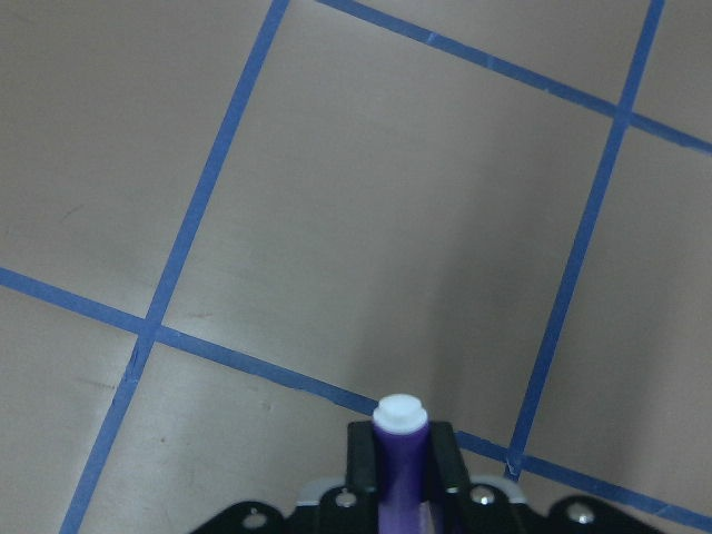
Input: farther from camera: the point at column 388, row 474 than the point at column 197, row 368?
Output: No
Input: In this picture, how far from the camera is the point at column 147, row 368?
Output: I'd estimate 31 centimetres.
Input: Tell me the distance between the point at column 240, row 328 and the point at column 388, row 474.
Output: Estimated: 20 centimetres.
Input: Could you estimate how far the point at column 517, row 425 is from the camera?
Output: The camera is 33 centimetres from the point at column 517, row 425.
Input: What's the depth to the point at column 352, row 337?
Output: It's roughly 32 centimetres from the lens.
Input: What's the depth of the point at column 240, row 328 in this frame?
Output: Its depth is about 32 centimetres.
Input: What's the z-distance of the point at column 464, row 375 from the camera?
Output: Roughly 33 centimetres.
